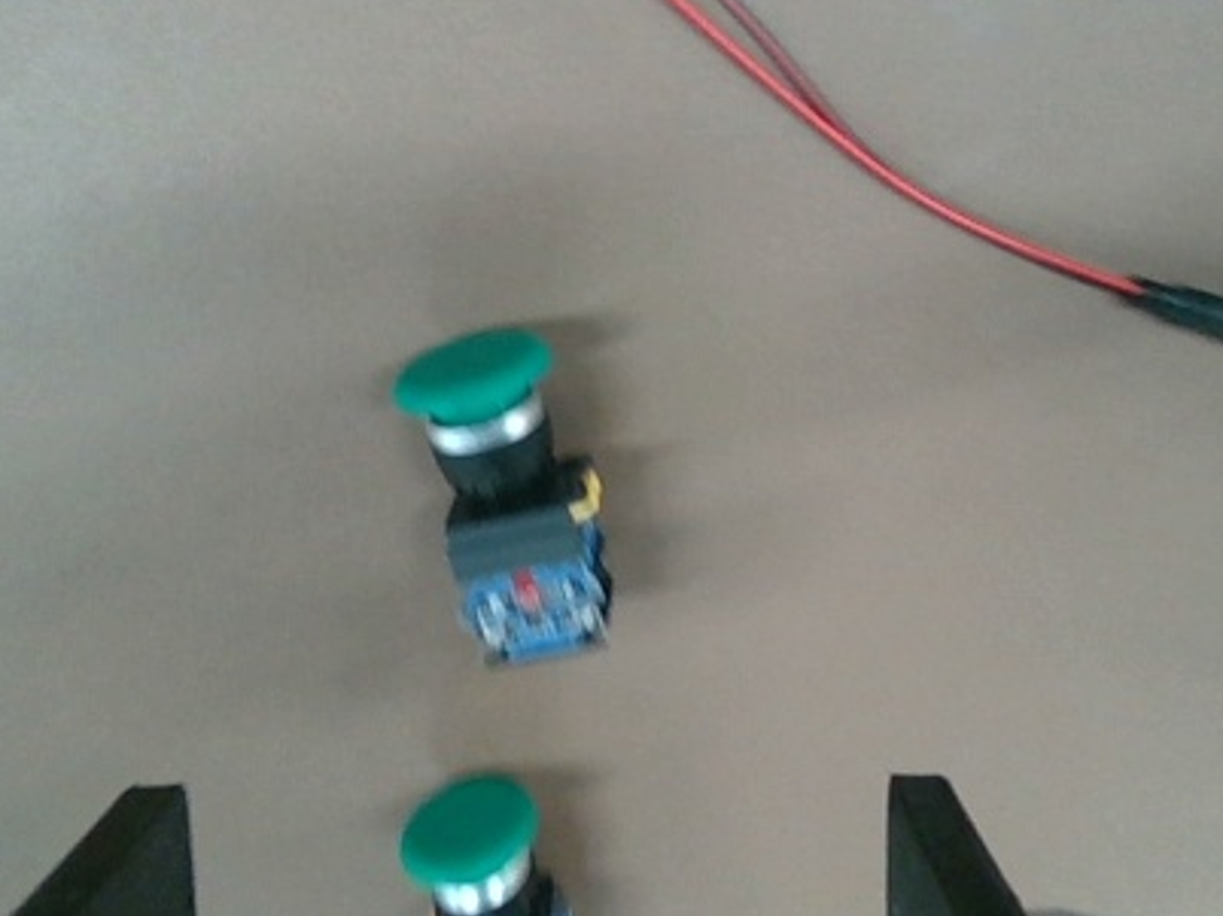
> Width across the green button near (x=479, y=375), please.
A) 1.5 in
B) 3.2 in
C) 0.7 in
A) 1.5 in
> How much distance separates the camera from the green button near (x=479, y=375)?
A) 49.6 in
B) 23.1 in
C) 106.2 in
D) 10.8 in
D) 10.8 in
